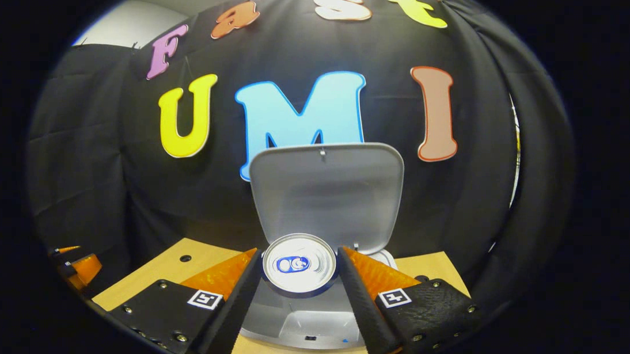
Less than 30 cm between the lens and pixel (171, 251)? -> Nope
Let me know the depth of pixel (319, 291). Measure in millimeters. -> 112 mm
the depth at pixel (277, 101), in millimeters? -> 410 mm
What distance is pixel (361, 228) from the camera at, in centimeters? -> 24.4 cm
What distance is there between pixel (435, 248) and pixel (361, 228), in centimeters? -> 52.4 cm
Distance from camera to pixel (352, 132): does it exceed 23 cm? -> Yep
